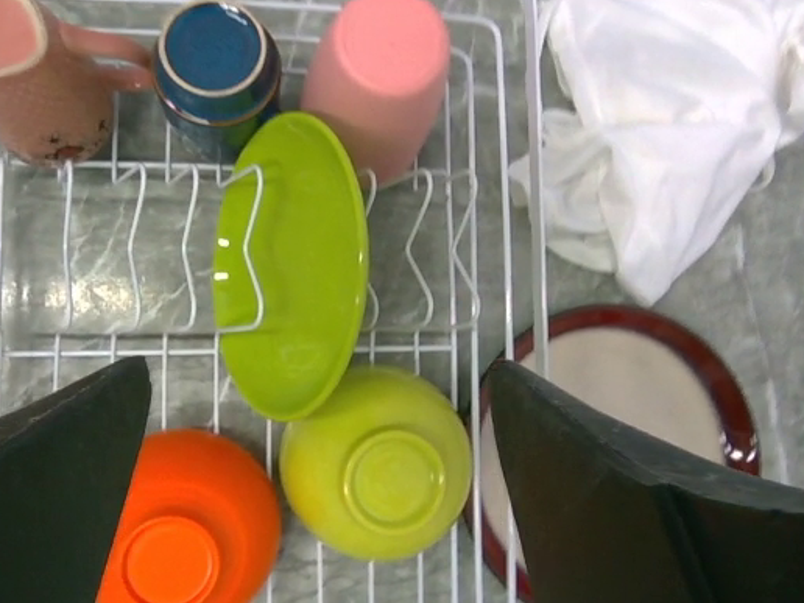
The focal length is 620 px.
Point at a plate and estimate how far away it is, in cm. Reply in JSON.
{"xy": [285, 363], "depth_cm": 30.6}
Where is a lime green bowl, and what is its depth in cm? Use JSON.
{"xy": [376, 465], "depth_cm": 30.6}
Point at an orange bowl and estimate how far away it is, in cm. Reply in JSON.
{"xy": [195, 546], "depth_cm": 29.7}
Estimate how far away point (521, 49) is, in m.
0.416
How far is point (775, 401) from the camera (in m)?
0.425
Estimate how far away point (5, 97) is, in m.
0.278
